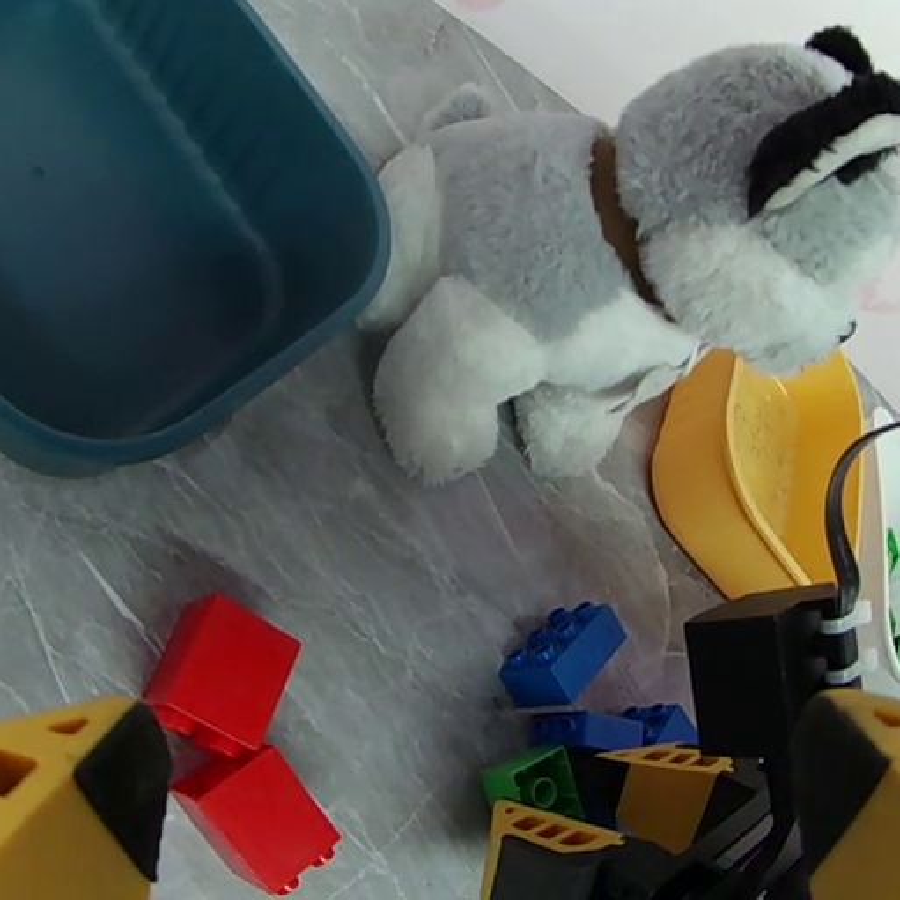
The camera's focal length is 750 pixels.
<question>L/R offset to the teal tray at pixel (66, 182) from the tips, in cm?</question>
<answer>left 16.0</answer>
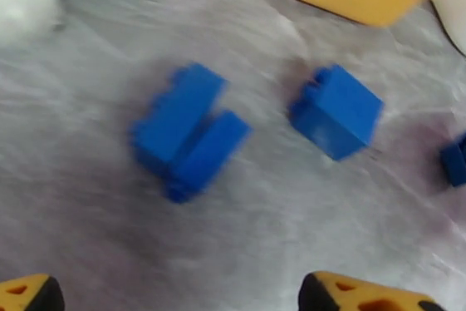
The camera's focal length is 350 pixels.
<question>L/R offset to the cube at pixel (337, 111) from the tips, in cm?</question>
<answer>right 7.6</answer>
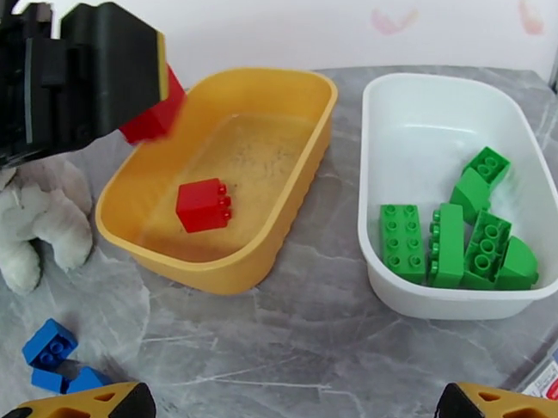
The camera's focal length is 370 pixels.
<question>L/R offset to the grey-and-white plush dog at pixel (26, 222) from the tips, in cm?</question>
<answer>left 24.6</answer>
